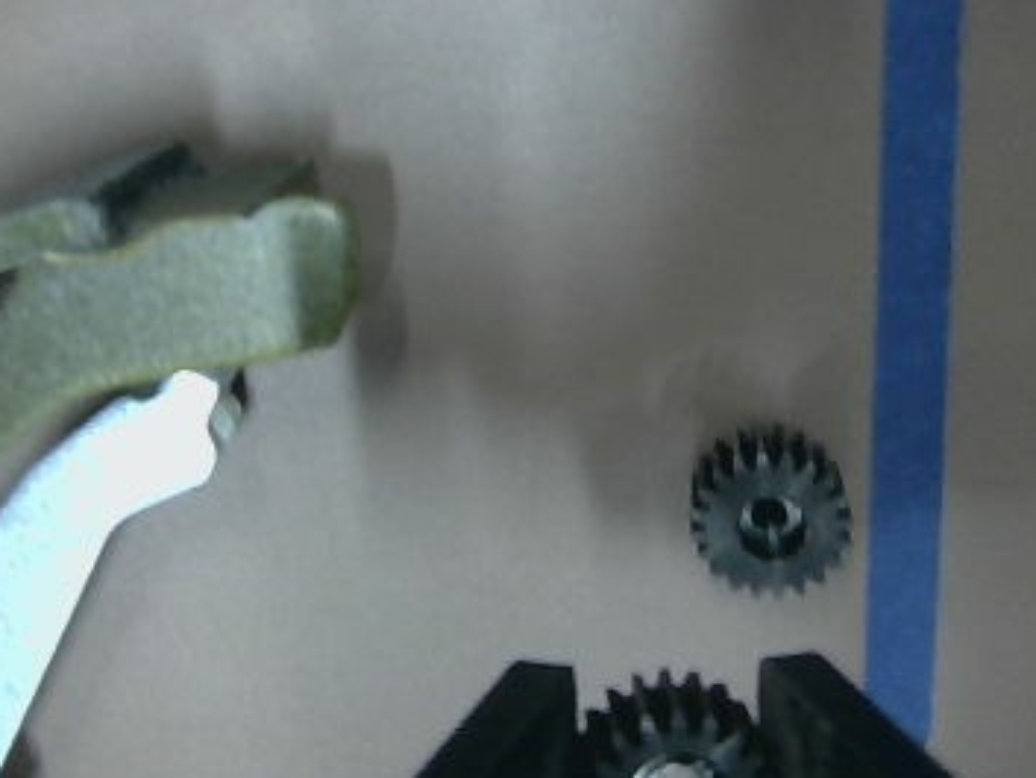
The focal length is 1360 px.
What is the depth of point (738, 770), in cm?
13.2
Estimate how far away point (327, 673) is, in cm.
20.5
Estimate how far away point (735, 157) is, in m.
0.18
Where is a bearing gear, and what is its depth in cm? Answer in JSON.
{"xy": [767, 488], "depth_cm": 18.5}
